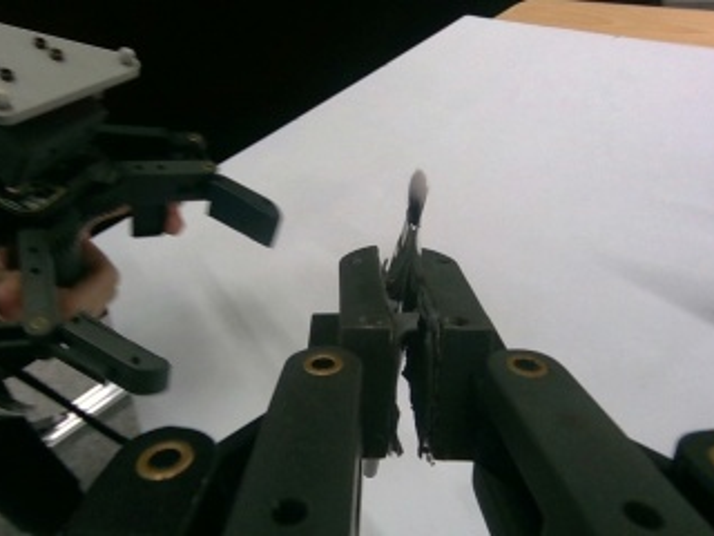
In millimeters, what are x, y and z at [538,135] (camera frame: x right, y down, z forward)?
(140, -103, 376)

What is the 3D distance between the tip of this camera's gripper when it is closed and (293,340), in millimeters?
204

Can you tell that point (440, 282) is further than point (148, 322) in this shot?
No

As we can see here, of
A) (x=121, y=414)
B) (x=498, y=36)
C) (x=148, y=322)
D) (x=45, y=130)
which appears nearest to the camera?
(x=45, y=130)

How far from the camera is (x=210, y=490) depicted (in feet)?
0.18

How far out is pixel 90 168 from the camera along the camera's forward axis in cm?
20.4

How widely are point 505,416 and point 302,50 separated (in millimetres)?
1022

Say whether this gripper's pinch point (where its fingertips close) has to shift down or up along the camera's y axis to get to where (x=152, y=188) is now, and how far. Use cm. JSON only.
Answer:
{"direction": "up", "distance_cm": 4.4}

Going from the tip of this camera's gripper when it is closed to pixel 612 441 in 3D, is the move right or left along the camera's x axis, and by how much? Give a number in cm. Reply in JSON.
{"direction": "right", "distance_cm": 2.2}

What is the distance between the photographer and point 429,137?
0.42 meters

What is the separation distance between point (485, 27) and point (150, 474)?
58.8cm

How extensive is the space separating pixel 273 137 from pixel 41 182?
339mm

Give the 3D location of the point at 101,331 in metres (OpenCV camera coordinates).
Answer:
(-0.093, 0.023, 0.174)

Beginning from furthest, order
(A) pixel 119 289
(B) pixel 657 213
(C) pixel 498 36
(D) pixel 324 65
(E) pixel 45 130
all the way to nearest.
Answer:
1. (D) pixel 324 65
2. (C) pixel 498 36
3. (A) pixel 119 289
4. (B) pixel 657 213
5. (E) pixel 45 130

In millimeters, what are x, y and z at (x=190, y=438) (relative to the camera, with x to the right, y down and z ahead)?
(-20, 20, 58)

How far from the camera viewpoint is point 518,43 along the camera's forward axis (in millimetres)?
488

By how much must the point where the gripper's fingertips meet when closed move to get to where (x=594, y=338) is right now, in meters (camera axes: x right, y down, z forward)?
(0.112, 0.029, 0.132)

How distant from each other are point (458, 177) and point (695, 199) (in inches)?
5.91

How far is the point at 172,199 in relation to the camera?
0.24m

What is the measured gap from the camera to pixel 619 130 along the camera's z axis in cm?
34.8

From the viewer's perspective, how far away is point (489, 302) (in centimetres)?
28.0

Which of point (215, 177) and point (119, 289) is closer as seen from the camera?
point (215, 177)

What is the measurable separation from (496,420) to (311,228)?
1.065 ft

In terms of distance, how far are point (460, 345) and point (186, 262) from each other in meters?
0.36

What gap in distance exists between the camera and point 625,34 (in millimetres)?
477

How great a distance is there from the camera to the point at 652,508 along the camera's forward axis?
4.6cm

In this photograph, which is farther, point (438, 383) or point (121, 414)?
point (121, 414)
